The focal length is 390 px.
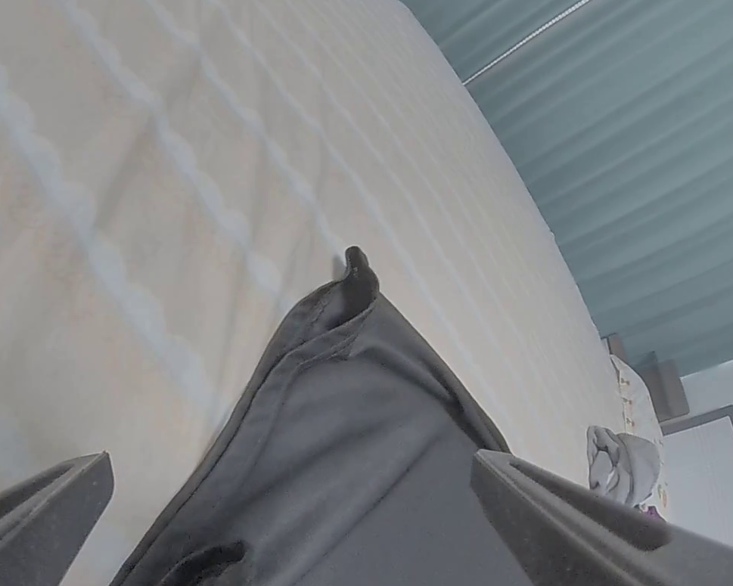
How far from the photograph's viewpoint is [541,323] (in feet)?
2.267

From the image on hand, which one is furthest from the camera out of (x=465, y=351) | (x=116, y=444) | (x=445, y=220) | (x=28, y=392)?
(x=445, y=220)

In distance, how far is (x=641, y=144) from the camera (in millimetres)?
1320

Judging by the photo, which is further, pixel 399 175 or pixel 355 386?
pixel 399 175

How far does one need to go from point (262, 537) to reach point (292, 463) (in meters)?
0.039

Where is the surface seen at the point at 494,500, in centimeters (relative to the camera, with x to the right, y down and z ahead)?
(3.1, 4.9, 8.7)

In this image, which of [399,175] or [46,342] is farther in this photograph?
[399,175]

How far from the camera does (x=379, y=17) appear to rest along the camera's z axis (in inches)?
29.16

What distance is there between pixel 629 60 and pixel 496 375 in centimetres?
145.2

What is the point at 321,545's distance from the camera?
182mm

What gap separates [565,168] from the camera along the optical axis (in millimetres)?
1471

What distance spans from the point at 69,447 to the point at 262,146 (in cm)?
22.1

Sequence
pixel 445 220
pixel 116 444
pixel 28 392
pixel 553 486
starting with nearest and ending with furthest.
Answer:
pixel 553 486 → pixel 28 392 → pixel 116 444 → pixel 445 220

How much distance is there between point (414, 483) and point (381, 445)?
0.142 ft

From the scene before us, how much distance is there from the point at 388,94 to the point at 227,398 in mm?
488

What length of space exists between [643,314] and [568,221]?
1.947 feet

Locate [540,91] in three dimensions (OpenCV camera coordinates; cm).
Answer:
(68.6, -74.6, 135.8)

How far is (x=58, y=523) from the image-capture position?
0.059 metres

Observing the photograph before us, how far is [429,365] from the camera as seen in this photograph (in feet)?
0.995

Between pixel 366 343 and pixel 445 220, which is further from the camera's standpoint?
pixel 445 220

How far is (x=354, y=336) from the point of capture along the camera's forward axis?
23.9 centimetres

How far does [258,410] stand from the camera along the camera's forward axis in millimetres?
181

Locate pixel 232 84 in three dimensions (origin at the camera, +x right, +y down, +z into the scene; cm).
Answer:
(-9.6, -15.7, 25.9)
